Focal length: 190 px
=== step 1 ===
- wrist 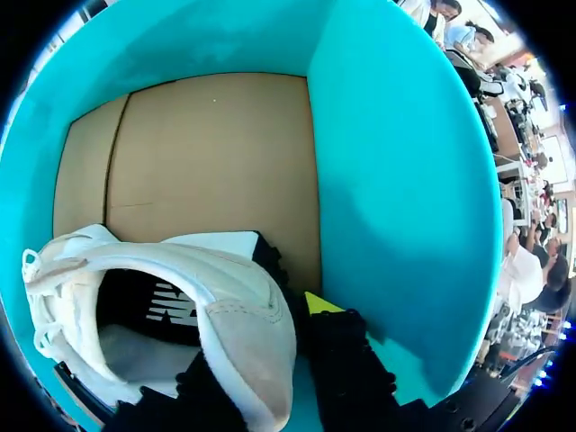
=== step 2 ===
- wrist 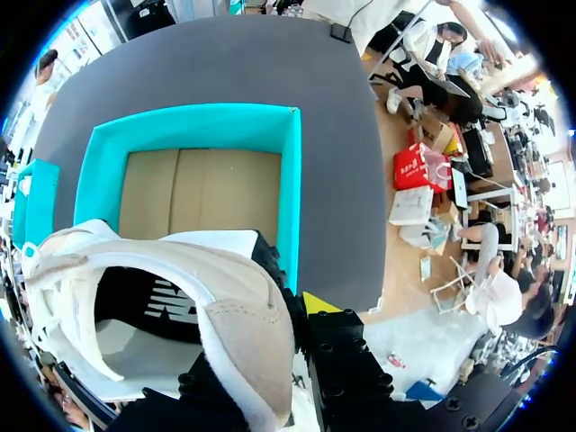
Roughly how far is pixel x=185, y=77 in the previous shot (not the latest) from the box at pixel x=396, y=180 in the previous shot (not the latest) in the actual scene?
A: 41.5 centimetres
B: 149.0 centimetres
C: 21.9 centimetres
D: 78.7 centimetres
C

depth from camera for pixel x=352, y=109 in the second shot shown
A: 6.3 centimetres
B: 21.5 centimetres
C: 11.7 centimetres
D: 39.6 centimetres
D

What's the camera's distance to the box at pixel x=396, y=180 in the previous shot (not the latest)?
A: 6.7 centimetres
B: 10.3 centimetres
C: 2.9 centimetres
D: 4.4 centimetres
A

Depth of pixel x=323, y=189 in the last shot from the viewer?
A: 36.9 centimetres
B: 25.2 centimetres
A

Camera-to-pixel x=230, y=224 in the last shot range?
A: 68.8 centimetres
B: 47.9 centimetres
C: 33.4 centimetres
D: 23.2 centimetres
C

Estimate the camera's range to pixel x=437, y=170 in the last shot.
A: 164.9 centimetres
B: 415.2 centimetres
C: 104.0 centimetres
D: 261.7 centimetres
C

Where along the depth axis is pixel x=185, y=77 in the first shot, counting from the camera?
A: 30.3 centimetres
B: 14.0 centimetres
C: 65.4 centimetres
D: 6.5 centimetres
B

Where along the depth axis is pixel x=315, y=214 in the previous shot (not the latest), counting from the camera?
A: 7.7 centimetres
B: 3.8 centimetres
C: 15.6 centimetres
C

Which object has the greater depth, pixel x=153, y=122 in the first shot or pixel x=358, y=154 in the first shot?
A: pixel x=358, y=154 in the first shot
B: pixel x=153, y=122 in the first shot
B

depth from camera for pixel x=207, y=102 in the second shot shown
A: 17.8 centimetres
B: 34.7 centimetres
B

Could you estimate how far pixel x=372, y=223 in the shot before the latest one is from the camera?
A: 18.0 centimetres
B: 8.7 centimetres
B

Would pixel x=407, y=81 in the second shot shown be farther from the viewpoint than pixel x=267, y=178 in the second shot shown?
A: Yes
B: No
A

